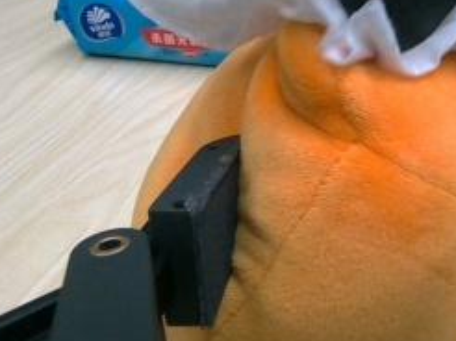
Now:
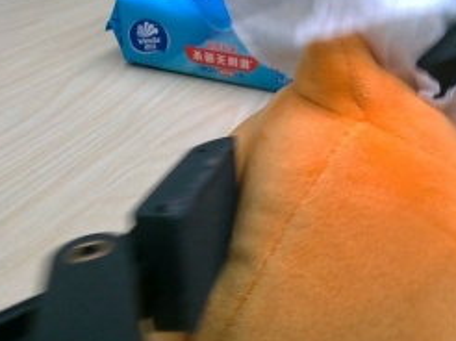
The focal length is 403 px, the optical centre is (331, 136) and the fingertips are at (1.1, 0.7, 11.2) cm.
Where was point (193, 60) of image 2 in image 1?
[153, 43]
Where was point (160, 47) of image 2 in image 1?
[115, 33]
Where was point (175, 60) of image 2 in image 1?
[133, 45]
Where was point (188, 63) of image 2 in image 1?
[147, 48]
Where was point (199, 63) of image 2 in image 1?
[159, 47]
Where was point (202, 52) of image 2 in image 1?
[161, 34]
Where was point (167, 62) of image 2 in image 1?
[126, 48]
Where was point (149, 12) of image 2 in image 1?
out of view
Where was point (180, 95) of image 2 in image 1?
[143, 83]
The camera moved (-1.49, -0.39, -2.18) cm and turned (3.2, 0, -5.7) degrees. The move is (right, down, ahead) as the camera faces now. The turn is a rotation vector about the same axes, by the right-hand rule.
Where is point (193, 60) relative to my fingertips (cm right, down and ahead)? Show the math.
In image 1: (153, 43)
Lens distortion: small
With the camera's turn undone = (153, 43) rotated by (-3.2, 0, 5.7) degrees = (164, 49)
Shift in x = 164 − 193 = -29 px
Pixels from centre = 164 − 331 = -167 px
Depth = (focal length × move right − pixels from centre × move ahead) / shift = (403 × (-1.49) − (-167) × (-2.18)) / (-29) = (-600.47 − 364.06) / (-29) = -964.53 / (-29) = 33.3 cm
Right of the camera = (x − centre x) × depth / focal length = (193 − 331) × 33.3 / 403 = -11.4 cm
Down from the camera = (y − centre y) × depth / focal length = (60 − 136) × 33.3 / 403 = -6.3 cm
From the fingertips = (right, down, depth) − fingertips = (-11.4, -6.3, 33.3) − (1.1, 0.7, 11.2) = (-12.5, -7.0, 22.1) cm
Between the fingers? no
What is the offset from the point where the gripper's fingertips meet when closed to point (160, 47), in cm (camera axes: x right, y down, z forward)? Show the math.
In image 1: (115, 33)
Lens distortion: small
With the camera's turn undone = (115, 33) rotated by (-3.2, 0, 5.7) degrees = (128, 36)
Shift in x = 128 − 160 = -32 px
Pixels from centre = 128 − 331 = -203 px
Depth = (focal length × move right − pixels from centre × move ahead) / shift = (403 × (-1.49) − (-203) × (-2.18)) / (-32) = (-600.47 − 442.54) / (-32) = -1043.01 / (-32) = 32.6 cm
Right of the camera ≈ -13.9 cm
Down from the camera ≈ -7.3 cm
From the fingertips = (right, down, depth) − fingertips = (-13.9, -7.3, 32.6) − (1.1, 0.7, 11.2) = (-15.0, -8.0, 21.4) cm
Between the fingers? no
